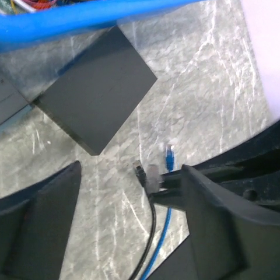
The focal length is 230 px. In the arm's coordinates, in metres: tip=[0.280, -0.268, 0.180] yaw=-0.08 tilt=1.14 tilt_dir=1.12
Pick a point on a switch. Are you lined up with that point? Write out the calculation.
Switch: at (97, 99)
Where the gripper would land if it went straight down: (52, 168)
Error right in the picture ≈ 0.043 m
Error up in the picture ≈ 0.090 m
Picture right, in the arm's axes = (cos(yaw), sin(yaw)) = (cos(-0.08), sin(-0.08)) = (0.997, -0.080)
Picture up, in the arm's axes = (-sin(yaw), cos(yaw)) = (0.080, 0.997)
Move = error right * picture right + error up * picture up = 0.043 * (0.997, -0.080) + 0.090 * (0.080, 0.997) = (0.050, 0.086) m
New position = tip + move = (0.280, -0.268) + (0.050, 0.086) = (0.330, -0.182) m
Distance to move = sqrt(0.050^2 + 0.086^2) = 0.099 m
Lined up (within 0.02 m)? 0.099 >= 0.02, so no
